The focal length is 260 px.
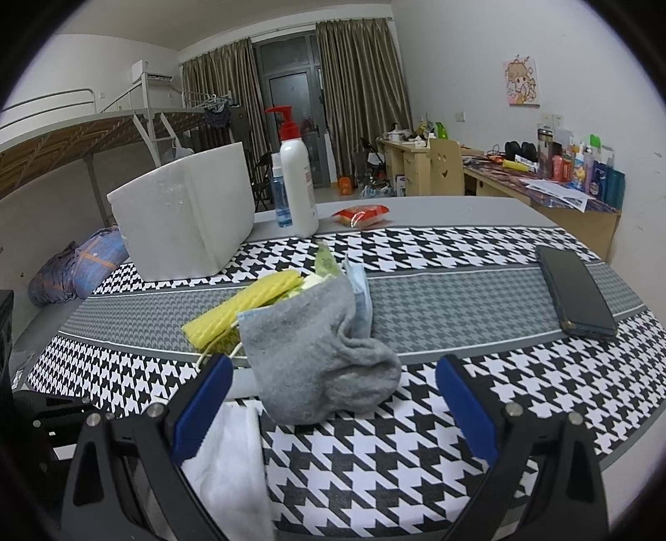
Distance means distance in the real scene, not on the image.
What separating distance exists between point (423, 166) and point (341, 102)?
2.268 m

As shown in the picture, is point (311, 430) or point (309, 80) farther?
point (309, 80)

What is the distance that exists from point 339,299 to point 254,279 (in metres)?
0.184

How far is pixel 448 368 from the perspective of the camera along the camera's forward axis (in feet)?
0.316

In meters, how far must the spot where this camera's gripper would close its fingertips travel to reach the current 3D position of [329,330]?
0.015

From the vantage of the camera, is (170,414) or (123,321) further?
(123,321)

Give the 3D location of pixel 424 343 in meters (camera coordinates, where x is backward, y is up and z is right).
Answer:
(-0.181, -0.045, 0.069)

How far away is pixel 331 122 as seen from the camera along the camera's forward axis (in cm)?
309.8

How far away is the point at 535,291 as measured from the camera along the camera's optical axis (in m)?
0.203

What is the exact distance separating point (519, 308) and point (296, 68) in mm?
4173

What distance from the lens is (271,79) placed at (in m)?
2.848

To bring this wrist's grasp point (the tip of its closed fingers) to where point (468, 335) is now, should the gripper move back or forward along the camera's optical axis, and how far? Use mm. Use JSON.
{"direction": "forward", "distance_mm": 49}

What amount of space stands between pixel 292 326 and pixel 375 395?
0.203 ft

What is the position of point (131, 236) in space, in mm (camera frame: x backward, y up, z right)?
(-282, 69, -295)

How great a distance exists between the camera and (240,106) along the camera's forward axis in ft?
9.165

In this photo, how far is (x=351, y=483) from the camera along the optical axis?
0.342ft

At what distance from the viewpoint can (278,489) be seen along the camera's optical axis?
103mm

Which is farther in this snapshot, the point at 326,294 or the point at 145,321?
the point at 145,321

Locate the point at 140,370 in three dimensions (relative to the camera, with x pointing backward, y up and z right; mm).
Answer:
(-182, -83, -184)

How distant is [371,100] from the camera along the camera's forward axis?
113.42 inches

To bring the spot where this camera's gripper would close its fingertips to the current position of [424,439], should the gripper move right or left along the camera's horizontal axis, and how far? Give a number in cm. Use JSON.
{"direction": "right", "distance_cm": 5.1}

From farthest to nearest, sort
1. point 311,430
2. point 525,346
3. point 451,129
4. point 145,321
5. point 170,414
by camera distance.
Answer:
point 451,129
point 145,321
point 525,346
point 311,430
point 170,414

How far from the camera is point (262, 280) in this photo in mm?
247

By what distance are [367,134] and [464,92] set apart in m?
1.956

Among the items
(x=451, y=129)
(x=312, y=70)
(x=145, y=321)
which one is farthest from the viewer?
(x=312, y=70)

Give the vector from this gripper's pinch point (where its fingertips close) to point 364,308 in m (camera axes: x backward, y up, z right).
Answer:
(-0.041, 0.020, 0.019)

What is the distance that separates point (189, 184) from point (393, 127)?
3514 millimetres
